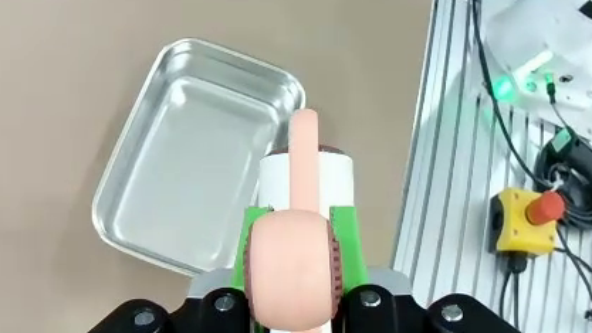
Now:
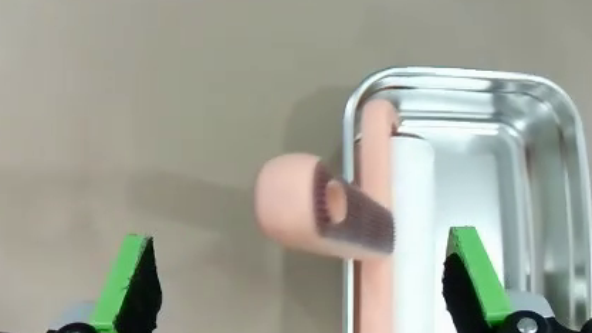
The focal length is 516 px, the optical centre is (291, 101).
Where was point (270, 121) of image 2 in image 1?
[130, 60]
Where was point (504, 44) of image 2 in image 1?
[298, 65]
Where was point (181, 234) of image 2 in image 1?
[54, 104]
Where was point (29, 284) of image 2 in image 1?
out of view
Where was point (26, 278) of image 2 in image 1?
out of view
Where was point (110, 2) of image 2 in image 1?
out of view
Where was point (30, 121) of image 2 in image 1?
out of view
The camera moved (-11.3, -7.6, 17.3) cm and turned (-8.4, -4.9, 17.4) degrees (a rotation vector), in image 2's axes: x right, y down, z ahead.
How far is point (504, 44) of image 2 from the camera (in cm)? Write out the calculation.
Same point in image 1: (298, 65)
Lens distortion: too large to triangulate
Estimated depth: about 31.9 cm
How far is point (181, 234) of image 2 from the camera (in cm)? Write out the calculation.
Same point in image 1: (54, 104)
Lens distortion: too large to triangulate
Estimated depth: about 27.3 cm
